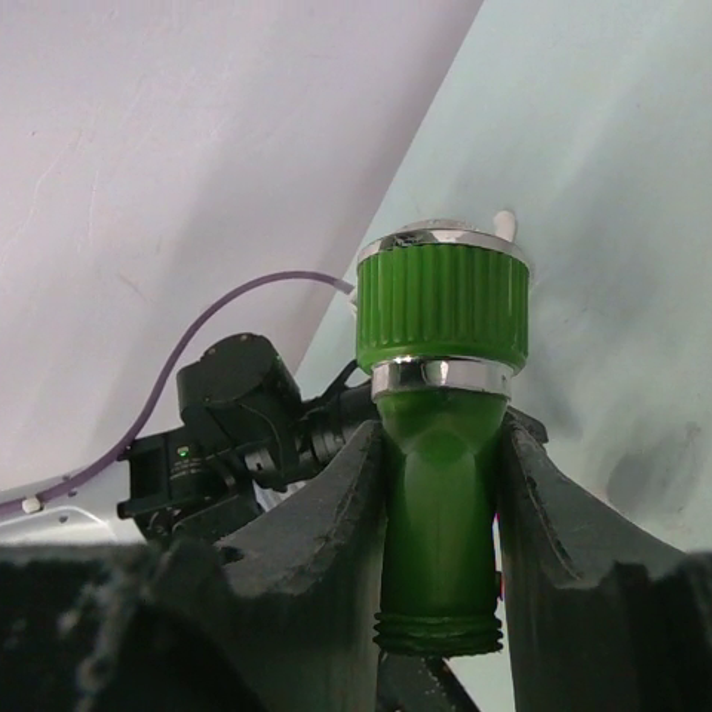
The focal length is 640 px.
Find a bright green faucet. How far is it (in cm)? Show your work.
Pixel: (442, 273)
Edge pixels: (443, 221), (443, 656)
Size in the image = 656 − 221 = 435 px
True size ≈ 8.0 cm
Distance = focal length × true size ÷ size in the image = 640 × 8.0 ÷ 435 = 11.8 cm
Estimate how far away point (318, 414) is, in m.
0.432
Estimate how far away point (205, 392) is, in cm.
39.6
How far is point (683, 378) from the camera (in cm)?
44.3
